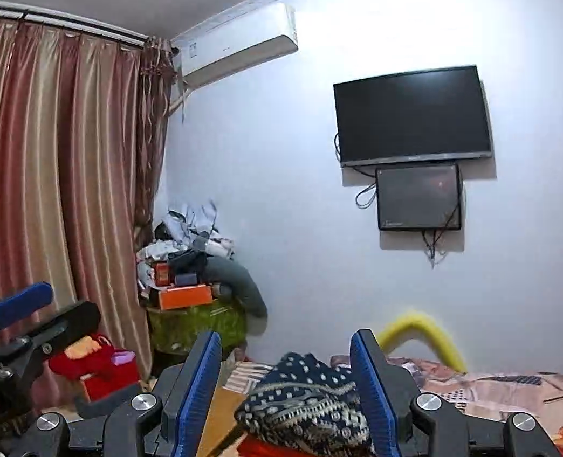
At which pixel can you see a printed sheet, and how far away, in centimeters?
[496, 400], 60.9 centimeters

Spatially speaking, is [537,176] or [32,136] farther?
[32,136]

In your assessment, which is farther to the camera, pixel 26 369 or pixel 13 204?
pixel 13 204

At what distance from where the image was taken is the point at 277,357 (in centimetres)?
188.4

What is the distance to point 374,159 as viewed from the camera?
4.835 feet

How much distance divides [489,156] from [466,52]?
21.31 inches

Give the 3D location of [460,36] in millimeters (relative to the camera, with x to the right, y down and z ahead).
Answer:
(863, -962, 1256)

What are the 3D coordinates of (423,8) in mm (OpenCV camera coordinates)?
(726, -1161, 1332)

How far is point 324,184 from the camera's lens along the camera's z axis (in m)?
1.690

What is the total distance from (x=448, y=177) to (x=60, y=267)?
1929 mm

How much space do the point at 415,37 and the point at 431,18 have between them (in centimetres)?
15.3

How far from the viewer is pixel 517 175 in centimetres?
118.3

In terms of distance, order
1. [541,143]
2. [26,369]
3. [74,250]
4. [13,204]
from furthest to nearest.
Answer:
[74,250] → [13,204] → [541,143] → [26,369]

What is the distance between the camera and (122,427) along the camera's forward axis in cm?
6.3

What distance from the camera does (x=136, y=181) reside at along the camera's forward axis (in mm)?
2062

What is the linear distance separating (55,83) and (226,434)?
198.4 centimetres

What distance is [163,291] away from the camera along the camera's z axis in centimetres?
164.7

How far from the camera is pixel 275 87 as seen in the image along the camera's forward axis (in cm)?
181.9
